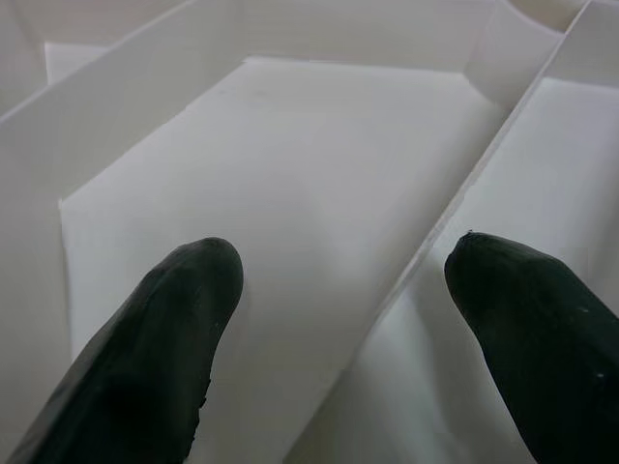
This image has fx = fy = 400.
1. For the log: distance between the point at [168, 98] and the point at [432, 124] in inches? Number only.
5.0
2. Checking: how far is the point at [568, 335] from my camera right now in inches? Number only.
2.4
3. What's the distance to the point at [292, 126] from the camera position in inches? Number only.
7.3
